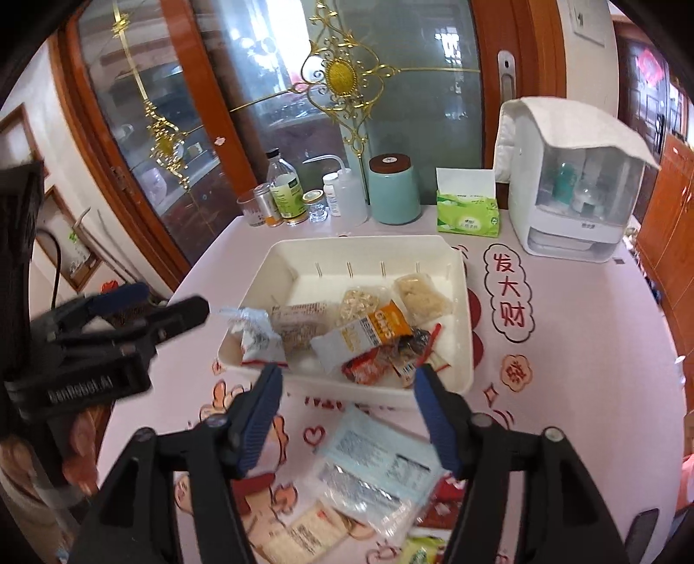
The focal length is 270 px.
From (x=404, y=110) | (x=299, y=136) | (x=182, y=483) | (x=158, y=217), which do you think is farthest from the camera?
(x=158, y=217)

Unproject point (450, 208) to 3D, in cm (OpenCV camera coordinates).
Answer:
(20.0, -17.7, 46.8)

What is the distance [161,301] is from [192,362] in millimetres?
1294

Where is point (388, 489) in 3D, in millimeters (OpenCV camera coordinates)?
(43, 203, 228)

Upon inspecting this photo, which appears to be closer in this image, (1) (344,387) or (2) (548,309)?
(1) (344,387)

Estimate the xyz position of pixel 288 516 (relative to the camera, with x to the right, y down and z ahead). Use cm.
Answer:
(-7.5, 27.3, 24.4)

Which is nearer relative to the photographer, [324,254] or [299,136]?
[324,254]

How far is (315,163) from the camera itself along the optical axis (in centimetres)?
60.5

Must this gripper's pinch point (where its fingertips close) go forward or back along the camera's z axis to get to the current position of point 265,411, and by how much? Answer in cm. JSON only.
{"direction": "back", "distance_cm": 3.8}

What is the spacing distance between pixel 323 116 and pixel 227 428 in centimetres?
63.1

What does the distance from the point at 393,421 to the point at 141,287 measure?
0.313 m

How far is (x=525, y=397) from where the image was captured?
27.9 centimetres

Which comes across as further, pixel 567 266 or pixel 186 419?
pixel 567 266

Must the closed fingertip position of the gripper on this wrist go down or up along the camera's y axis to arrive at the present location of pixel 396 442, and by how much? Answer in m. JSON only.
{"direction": "down", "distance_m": 0.127}

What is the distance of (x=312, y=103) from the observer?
475 millimetres

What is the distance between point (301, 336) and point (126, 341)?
0.290 metres

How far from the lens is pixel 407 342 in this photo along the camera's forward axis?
0.344 meters

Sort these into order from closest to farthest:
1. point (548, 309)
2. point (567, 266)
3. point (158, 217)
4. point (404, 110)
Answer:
point (548, 309), point (567, 266), point (404, 110), point (158, 217)

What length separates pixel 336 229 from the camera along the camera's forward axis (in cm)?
59.6

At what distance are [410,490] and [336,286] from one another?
0.350 m

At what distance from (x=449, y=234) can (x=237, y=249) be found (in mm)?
510

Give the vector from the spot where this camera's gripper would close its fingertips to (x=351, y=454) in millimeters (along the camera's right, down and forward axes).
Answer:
(2, 140, 135)

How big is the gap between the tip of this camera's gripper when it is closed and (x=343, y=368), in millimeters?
219

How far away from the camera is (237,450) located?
6.7cm

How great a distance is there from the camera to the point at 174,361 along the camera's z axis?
17.47 inches

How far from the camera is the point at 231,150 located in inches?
23.08

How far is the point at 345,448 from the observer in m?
0.272
